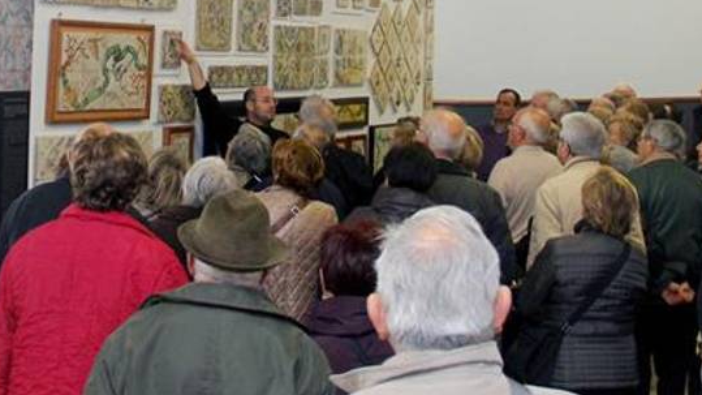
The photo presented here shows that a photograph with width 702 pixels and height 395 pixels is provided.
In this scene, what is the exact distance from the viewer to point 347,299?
4.25 meters

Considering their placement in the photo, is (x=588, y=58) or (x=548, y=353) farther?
(x=588, y=58)

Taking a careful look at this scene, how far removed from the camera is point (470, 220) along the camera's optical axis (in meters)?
2.60

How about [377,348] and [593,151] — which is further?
[593,151]

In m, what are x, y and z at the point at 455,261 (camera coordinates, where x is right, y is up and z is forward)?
(0.18, -0.11, 2.42)

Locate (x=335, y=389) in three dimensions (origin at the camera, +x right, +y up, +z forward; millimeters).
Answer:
(-40, -492, 3596)

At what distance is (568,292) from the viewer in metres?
5.88

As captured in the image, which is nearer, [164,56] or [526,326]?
[526,326]

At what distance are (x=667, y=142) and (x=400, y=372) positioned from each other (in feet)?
17.6

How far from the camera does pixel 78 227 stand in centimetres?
436

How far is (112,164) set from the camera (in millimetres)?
4473

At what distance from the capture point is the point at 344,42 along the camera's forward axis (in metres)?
11.4

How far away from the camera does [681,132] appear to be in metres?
7.51

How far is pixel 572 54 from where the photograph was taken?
16.1 meters

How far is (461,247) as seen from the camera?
2442mm

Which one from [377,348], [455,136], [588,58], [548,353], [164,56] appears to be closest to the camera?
[377,348]

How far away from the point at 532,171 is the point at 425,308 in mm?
5635

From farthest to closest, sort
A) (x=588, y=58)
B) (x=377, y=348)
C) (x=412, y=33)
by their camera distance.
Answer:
(x=588, y=58), (x=412, y=33), (x=377, y=348)

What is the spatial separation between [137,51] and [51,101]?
2.98 ft

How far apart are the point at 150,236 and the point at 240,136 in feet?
7.96

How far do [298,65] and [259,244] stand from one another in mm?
7042

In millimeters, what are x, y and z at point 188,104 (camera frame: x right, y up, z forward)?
(-1046, 594, 8928)

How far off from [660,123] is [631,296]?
1.81m
